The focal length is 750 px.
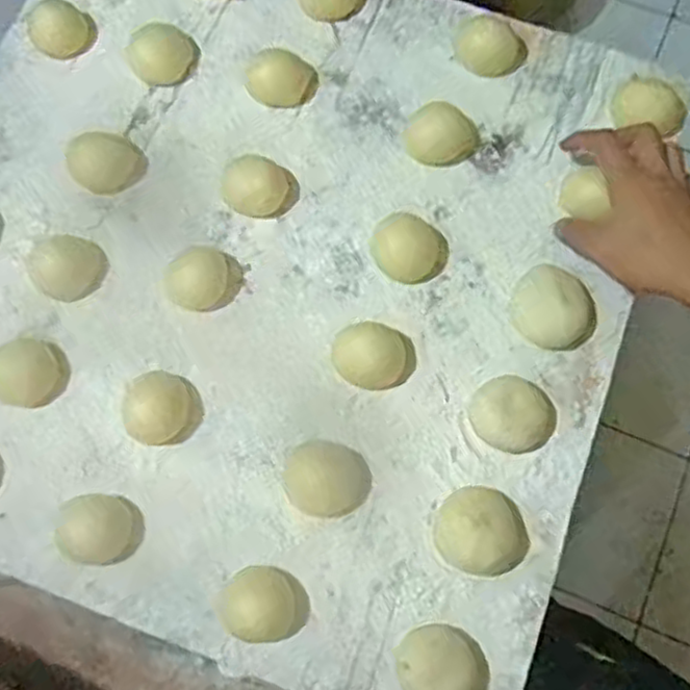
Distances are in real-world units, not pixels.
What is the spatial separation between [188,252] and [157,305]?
0.05m

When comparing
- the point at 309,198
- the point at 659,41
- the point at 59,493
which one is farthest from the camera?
the point at 659,41

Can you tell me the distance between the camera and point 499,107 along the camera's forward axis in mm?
648

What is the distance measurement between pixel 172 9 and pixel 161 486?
0.42m

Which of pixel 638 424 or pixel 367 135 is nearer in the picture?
pixel 367 135

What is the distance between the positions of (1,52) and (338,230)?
35.9cm

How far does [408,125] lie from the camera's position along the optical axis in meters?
0.64

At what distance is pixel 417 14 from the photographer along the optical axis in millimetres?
672

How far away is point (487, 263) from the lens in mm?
608

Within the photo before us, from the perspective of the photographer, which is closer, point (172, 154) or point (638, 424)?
point (172, 154)

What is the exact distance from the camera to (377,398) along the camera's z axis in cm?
57.0

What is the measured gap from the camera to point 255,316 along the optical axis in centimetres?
59.0

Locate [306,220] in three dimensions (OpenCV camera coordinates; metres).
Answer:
(-0.031, -0.102, 0.615)

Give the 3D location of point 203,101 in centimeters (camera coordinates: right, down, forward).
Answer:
(-12.2, -21.0, 65.0)

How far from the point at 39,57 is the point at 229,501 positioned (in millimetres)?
433

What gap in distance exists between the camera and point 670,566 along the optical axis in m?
1.36

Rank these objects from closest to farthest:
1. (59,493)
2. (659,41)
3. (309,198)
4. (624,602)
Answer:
(59,493), (309,198), (624,602), (659,41)

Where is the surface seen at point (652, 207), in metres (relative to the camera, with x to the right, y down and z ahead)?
(0.209, -0.093, 0.512)

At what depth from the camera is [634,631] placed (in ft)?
4.43

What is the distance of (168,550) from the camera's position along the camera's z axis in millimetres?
546

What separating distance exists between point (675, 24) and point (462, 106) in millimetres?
1428

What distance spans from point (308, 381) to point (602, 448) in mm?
989
